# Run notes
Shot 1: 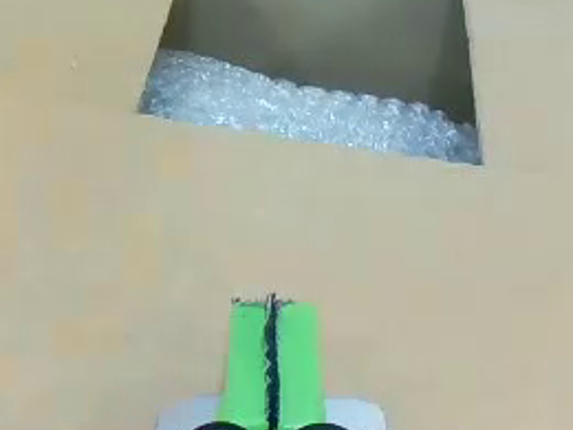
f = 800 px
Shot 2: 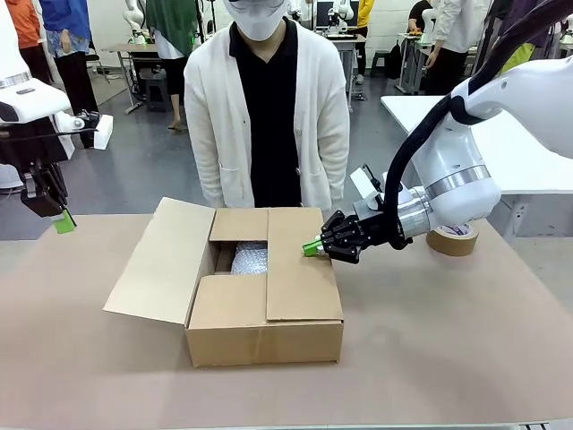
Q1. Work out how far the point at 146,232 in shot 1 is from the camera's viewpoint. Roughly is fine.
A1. roughly 18 cm

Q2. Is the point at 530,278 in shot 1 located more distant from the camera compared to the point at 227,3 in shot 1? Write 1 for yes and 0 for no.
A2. 0

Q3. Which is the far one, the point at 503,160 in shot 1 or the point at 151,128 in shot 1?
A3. the point at 503,160 in shot 1

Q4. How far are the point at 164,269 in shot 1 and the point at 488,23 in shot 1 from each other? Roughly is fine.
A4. roughly 17 cm

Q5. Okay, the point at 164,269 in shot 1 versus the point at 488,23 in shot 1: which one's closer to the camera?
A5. the point at 164,269 in shot 1

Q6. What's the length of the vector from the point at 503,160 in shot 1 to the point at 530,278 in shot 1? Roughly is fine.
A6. roughly 6 cm

